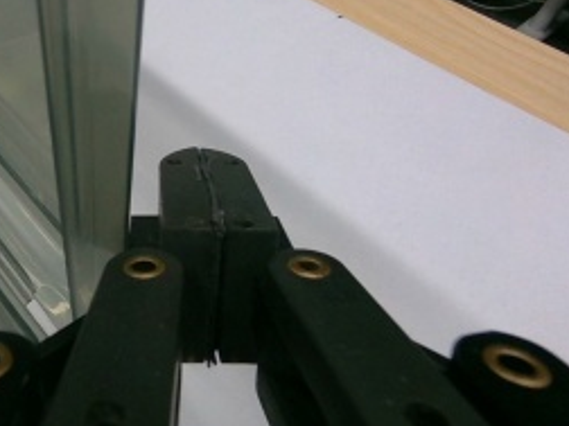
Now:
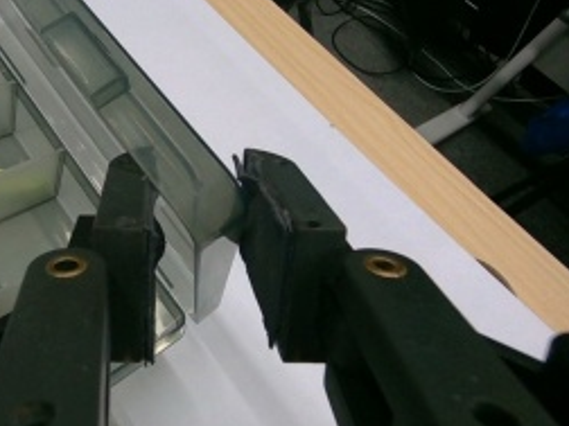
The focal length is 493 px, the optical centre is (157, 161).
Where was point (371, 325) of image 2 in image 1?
on the gripper
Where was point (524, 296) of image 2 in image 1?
out of view
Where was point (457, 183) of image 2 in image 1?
[551, 64]
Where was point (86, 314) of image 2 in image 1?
on the gripper
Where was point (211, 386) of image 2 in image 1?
out of view
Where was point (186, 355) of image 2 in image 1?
hidden
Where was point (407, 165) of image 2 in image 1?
[468, 55]
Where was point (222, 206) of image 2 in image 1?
moved
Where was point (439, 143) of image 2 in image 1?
hidden
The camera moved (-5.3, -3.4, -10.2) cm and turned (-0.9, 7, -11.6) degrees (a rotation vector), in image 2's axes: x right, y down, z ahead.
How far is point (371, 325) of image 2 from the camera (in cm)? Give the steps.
In image 1: it moves with the camera, so can't triangulate
Estimated depth ≈ 5.9 cm
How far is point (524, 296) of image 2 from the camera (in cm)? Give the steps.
In image 1: out of view, so can't triangulate
Estimated depth ≈ 33.4 cm
